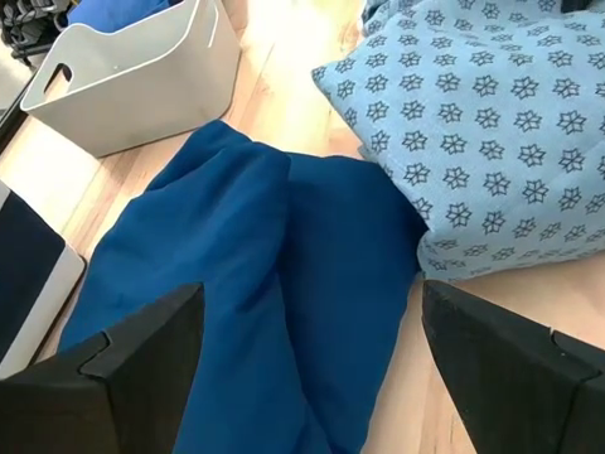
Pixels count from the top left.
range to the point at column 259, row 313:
17.0 centimeters.
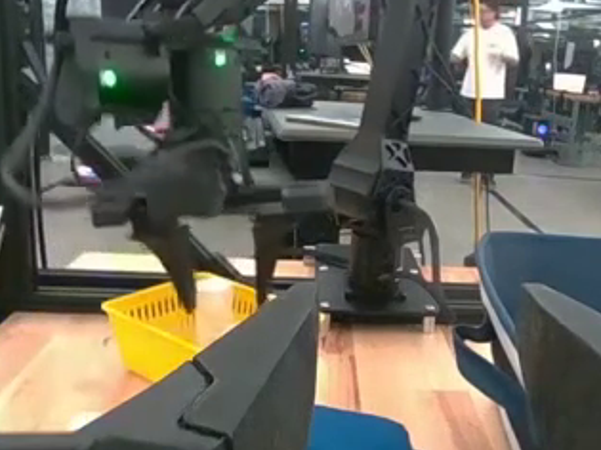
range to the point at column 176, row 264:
53.3 centimeters.
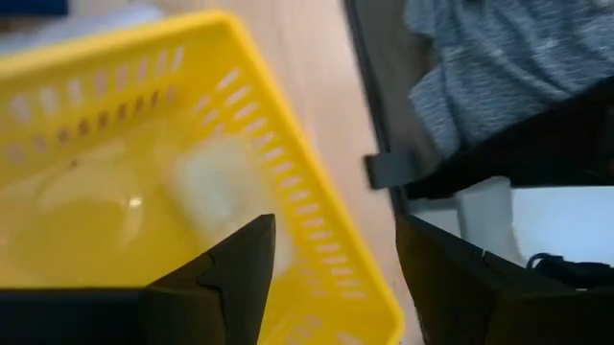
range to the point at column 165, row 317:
4.0 centimeters.
